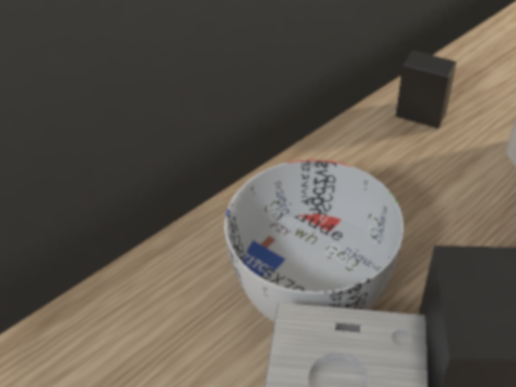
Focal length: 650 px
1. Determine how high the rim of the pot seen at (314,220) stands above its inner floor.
1.8 in.
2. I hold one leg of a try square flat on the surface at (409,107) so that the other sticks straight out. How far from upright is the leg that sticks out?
90 degrees.
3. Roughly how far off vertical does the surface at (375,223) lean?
11 degrees.
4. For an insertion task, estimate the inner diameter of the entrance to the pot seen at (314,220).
4.1 in.
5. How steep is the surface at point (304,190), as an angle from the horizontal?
82 degrees.
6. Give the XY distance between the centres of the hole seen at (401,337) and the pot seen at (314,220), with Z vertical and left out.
3.7 in.
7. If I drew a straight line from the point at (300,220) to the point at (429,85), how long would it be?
5.9 in.
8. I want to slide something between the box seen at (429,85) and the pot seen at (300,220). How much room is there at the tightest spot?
4.7 in.
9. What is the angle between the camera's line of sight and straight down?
44 degrees.
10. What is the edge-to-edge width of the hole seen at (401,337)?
0.4 in.
